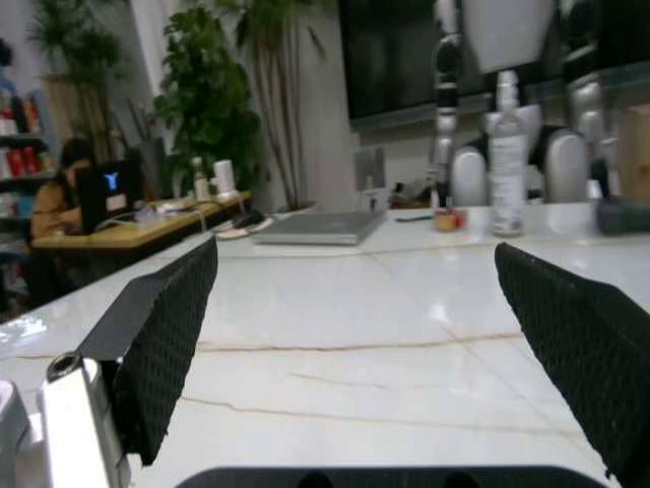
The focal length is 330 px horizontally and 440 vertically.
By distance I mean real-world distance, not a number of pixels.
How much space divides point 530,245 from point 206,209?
4.801 feet

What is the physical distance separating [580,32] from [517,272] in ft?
2.917

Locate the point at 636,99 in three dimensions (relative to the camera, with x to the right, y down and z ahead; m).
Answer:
(1.583, -0.541, 1.641)

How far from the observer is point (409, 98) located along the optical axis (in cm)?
213.8

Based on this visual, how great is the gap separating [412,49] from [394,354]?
206.0 centimetres

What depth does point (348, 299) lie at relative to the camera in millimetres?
448

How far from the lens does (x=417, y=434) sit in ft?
0.782

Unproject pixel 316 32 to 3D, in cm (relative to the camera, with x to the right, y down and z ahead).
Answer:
(-4.2, -118.0, 245.1)

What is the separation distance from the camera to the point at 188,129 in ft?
8.431

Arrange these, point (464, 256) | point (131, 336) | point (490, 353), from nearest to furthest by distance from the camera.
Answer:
point (131, 336)
point (490, 353)
point (464, 256)

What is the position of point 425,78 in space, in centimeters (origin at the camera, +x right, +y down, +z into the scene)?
(64.7, -77.3, 206.1)

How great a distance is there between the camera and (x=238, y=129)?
269.3 centimetres

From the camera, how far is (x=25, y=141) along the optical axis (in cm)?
232.5

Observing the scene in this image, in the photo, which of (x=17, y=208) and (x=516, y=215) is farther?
(x=17, y=208)

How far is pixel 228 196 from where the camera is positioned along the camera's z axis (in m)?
1.824

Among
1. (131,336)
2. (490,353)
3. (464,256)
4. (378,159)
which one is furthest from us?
(378,159)

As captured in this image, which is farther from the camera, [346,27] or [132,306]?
[346,27]

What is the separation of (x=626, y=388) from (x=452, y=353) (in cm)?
25.4

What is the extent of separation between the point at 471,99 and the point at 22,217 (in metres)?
3.201

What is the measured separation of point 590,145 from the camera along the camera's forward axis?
0.779m

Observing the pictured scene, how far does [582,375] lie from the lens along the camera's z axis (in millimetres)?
82

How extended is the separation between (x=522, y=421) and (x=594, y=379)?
0.614 ft

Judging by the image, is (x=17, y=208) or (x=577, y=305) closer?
(x=577, y=305)
